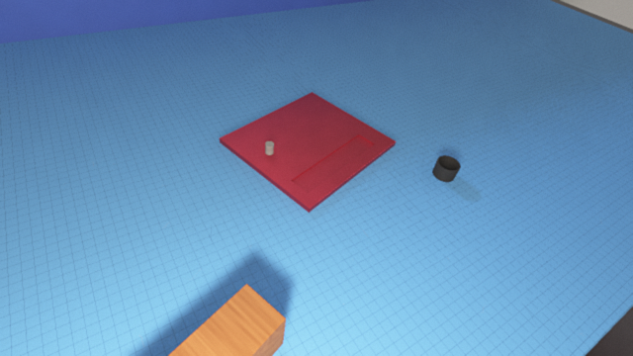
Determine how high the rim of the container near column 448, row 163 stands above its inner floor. ~0.020 m
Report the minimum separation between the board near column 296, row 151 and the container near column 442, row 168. ~0.074 m
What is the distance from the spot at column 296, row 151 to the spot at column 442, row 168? ~0.220 m
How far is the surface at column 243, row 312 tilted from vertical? ~90°
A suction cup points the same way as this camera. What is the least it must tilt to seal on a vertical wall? ~45°
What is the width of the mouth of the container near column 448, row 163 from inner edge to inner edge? ~0.033 m
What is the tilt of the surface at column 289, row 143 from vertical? ~90°
